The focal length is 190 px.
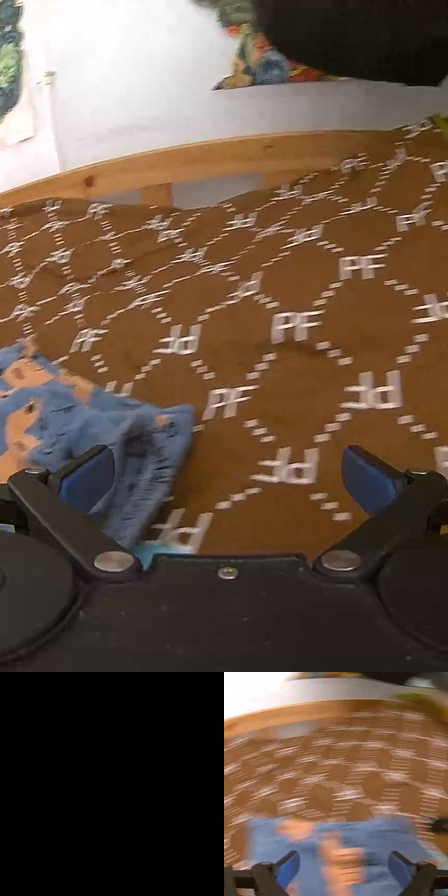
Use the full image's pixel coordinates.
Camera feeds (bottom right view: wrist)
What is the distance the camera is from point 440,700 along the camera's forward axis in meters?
0.543

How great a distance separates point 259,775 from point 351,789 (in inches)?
8.68

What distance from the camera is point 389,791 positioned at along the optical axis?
32.9cm

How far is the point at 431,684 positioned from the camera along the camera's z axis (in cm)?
54.4

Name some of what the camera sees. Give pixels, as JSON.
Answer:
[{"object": "pants", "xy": [342, 848]}]

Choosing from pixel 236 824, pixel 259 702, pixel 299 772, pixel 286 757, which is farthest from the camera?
pixel 259 702

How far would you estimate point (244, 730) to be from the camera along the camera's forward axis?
484 millimetres

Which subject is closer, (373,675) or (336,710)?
(373,675)

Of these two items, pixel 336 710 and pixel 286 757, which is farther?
pixel 336 710

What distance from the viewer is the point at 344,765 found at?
391 millimetres

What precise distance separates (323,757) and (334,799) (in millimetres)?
147

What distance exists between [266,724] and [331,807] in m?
0.343

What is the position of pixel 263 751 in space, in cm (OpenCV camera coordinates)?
(-19.5, -9.0, 48.0)

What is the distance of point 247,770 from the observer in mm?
420

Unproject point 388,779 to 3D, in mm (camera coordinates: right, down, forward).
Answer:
(97, -9, 341)

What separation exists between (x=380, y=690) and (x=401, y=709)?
9.74 inches

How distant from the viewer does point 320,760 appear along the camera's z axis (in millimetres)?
431

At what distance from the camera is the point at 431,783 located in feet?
1.076
